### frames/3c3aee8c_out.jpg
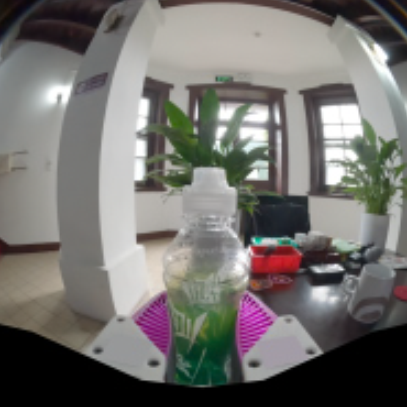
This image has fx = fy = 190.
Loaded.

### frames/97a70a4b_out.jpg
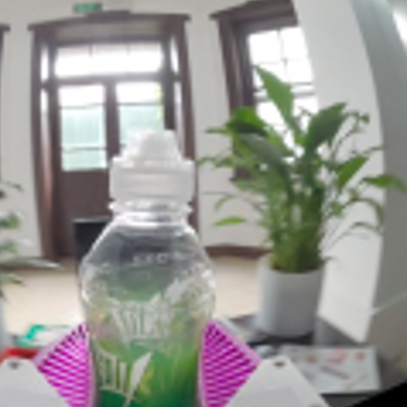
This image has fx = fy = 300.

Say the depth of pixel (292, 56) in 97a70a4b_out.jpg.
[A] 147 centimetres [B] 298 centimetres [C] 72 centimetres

B

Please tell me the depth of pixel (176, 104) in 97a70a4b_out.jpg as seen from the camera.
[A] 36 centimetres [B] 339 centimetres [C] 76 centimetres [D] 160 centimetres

B

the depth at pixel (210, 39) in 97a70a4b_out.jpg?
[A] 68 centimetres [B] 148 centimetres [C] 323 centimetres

C

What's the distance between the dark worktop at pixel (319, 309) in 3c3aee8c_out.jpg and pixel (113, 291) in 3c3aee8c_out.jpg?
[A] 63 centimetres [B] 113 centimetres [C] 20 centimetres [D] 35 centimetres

B

